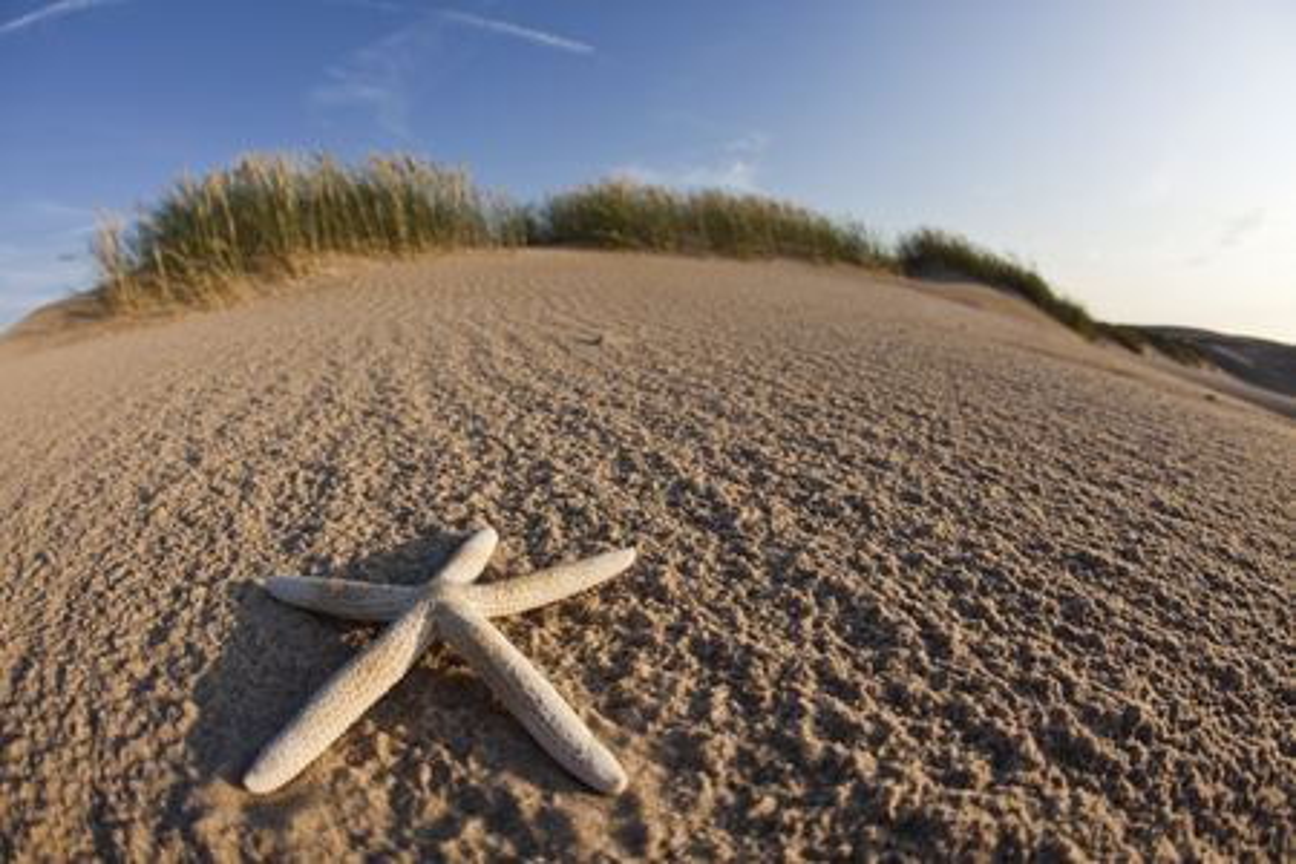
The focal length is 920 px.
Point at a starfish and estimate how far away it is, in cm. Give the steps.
Position in the image: (465, 635)
Endpoints: (263, 750), (629, 565)
Size in pixels = sqrt((629 - 263)^2 + (750 - 565)^2) = 410 px
Physical size ≈ 12.5 cm
Distance = focal length * physical size / size in pixels = 920 * 12.5 / 410 = 28.0 cm
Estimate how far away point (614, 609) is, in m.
0.321
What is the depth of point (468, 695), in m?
0.289
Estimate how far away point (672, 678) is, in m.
0.291
